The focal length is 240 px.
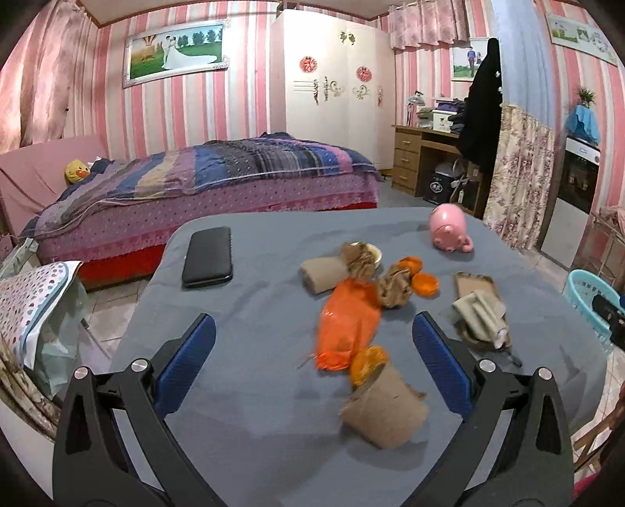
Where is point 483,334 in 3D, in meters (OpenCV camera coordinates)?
(0.194, 0.098, 0.212)

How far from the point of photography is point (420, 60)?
2.141 meters

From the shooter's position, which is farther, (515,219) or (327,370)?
(515,219)

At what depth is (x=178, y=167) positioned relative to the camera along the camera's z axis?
1.152m

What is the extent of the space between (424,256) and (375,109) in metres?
2.983

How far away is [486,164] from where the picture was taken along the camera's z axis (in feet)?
4.514

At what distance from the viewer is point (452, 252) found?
401 mm

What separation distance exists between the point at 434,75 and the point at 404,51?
64.5 centimetres

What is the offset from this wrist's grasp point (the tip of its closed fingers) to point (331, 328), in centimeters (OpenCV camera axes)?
(1.9, 4.9, 11.1)

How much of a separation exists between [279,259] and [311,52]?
2.754 metres

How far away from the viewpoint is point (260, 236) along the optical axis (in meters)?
0.446

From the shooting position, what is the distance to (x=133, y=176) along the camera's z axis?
1050 millimetres

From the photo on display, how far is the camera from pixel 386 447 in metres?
0.134

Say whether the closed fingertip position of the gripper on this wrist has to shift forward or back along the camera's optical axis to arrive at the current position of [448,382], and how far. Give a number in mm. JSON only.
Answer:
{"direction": "back", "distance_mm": 62}

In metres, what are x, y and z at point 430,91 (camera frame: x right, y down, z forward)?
(1.435, -1.902, 2.223)

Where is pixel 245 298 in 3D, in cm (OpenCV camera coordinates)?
(-8.8, 6.7, 30.5)

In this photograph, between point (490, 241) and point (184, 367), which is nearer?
point (184, 367)

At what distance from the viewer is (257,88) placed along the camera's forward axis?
2.523 meters

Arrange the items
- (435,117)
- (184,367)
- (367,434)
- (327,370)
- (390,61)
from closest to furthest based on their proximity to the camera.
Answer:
(184,367) < (367,434) < (327,370) < (435,117) < (390,61)

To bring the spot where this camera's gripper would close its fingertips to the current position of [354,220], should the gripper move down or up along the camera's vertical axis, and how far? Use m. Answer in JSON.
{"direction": "up", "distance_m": 0.092}

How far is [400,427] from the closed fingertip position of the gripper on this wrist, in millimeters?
117

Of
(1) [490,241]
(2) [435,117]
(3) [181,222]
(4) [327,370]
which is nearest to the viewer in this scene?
(4) [327,370]

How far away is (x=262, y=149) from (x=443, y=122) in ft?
6.404

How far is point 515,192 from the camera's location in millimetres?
934

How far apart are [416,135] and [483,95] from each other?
3.195 ft

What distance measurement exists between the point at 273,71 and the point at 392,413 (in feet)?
10.796

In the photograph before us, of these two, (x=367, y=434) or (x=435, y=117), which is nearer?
(x=367, y=434)
